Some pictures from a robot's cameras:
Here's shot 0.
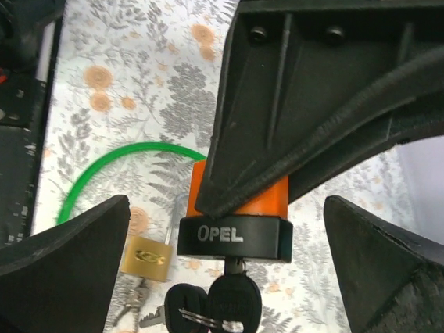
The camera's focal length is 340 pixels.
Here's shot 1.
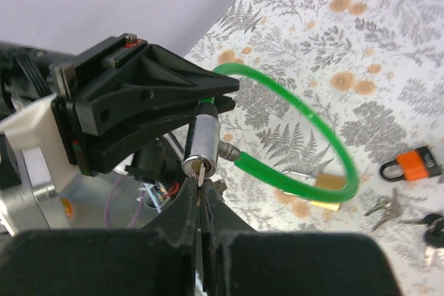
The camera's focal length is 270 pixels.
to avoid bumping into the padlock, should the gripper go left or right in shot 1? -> left
